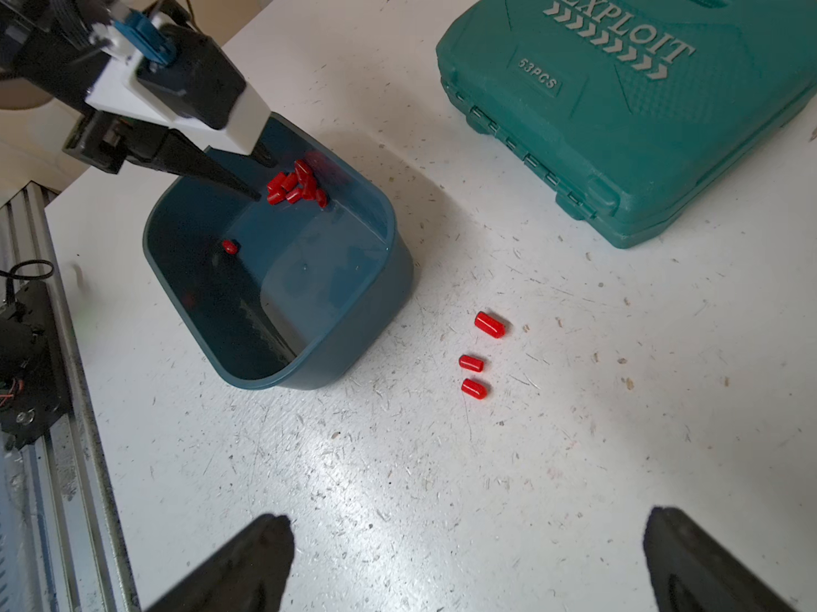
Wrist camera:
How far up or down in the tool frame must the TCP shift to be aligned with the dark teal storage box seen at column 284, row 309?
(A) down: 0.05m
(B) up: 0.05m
(A) down: 0.05m
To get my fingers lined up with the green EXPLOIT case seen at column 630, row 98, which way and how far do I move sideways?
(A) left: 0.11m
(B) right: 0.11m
(B) right: 0.11m
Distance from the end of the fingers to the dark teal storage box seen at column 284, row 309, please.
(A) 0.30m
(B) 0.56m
(A) 0.30m
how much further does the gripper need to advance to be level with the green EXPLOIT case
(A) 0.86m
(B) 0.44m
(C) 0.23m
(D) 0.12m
(C) 0.23m
